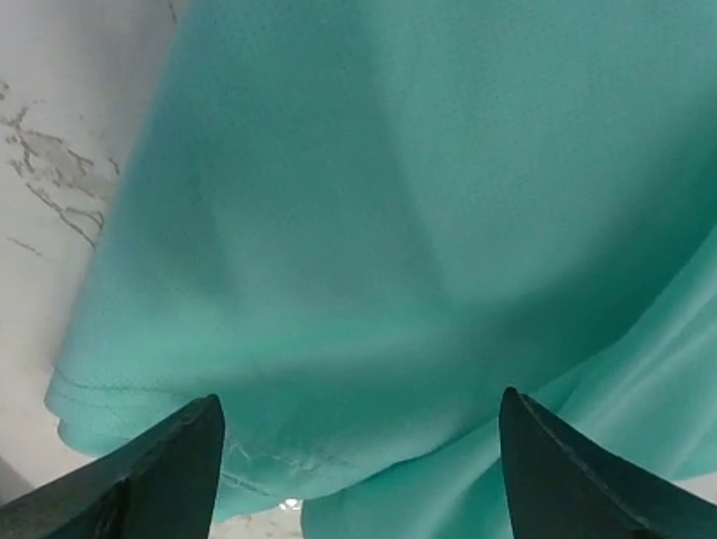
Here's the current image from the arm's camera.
Operator: Depth of the hem at (322,480) from the viewer?
(A) 0.351 meters
(B) 0.190 meters
Robot: (B)
Operator: How far does the surface at (646,236) lie from the point of view of this shot?
(A) 0.082 meters
(B) 0.041 meters
(C) 0.327 meters
(D) 0.164 meters
Robot: (D)
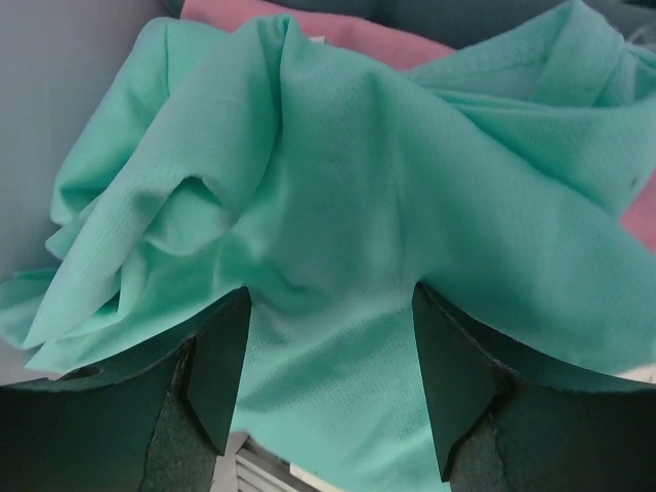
Operator: Depth of the surface at (283,341) from the viewer?
(A) 0.145 meters
(B) 0.079 meters
Robot: (A)
Operator: How far does the teal-green t-shirt at (338,195) lie from the point of view of this shot?
(A) 0.178 meters
(B) 0.127 meters
Robot: (B)
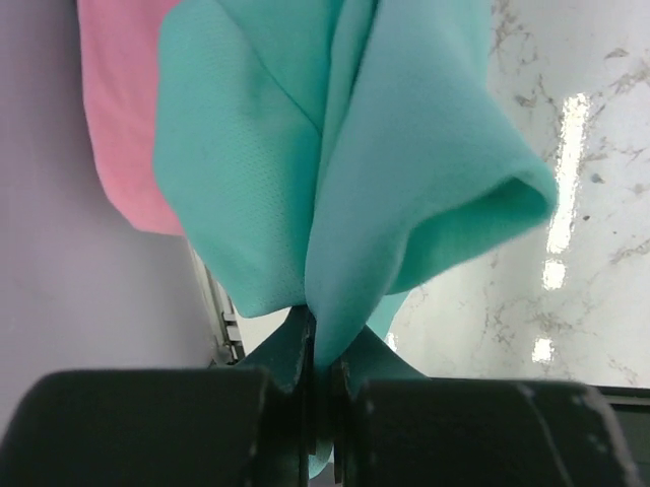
Operator: Depth of the pink shirt at (116,100) from the viewer?
(A) 0.477 meters
(B) 0.285 meters
Robot: (B)
Operator: How far does the surface at (484,337) lie from the point of view of this shot?
(A) 0.276 meters
(B) 0.582 meters
(C) 0.400 meters
Robot: (C)
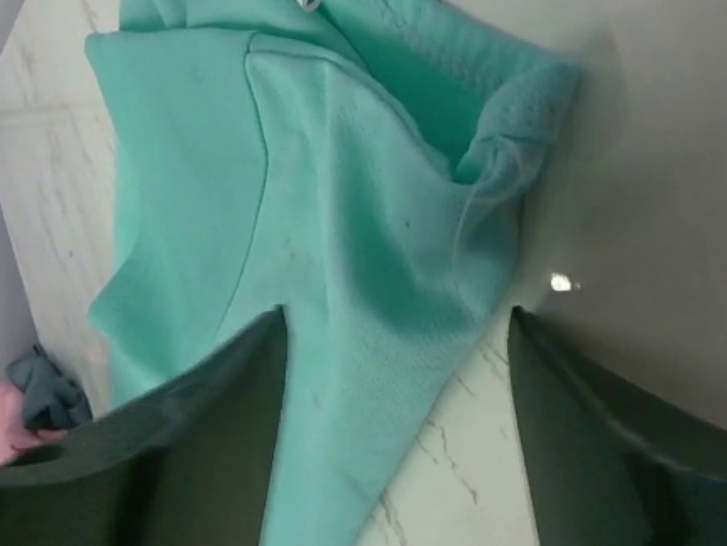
Operator: Depth of the surface at (409,438) from the viewer?
(A) 0.052 meters
(B) 0.194 meters
(C) 0.373 meters
(D) 0.101 meters
Robot: (B)
Operator: How far does the surface at (710,276) lie from the point of view of this shot?
(A) 0.242 meters
(B) 0.112 meters
Robot: (B)
